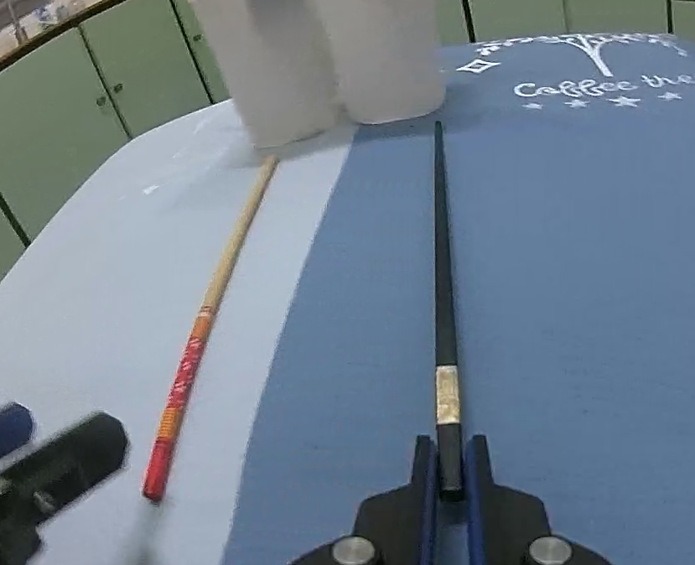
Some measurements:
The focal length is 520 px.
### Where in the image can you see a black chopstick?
(442, 274)

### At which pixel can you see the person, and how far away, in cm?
I can't spot any person.

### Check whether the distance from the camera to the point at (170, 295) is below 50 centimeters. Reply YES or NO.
YES

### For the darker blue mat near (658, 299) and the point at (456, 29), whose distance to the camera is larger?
The point at (456, 29)

